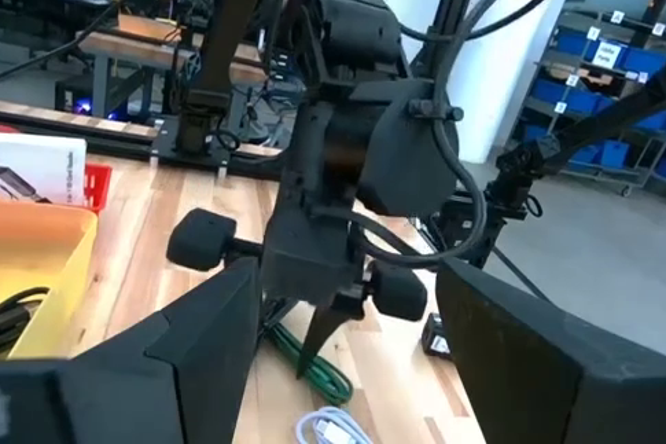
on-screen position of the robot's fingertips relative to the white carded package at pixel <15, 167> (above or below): below
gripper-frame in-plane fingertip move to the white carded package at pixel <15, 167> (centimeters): 29.0 left, then 5.7 down
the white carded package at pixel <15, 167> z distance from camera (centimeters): 41.7
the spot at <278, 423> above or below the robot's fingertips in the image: below
